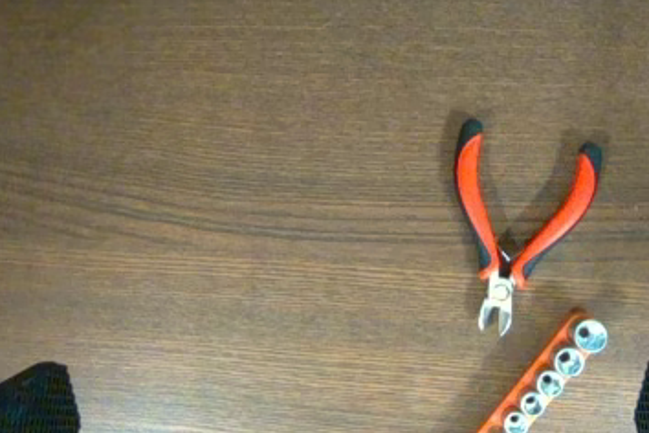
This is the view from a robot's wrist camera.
From the camera's view, which side of the gripper, left or right, is the same side the orange socket rail seen at 582,334 is on?
=> right
Trimming one side off the image so that the pliers seen at 503,272 stays in, which side goes, the left or right?
=> left
In the unaltered camera image, is the orange socket rail seen at 582,334 to the left or right of the gripper?
=> right
From the camera's view, to sweep the pliers seen at 503,272 away from the gripper, do you sweep to the left?
=> no
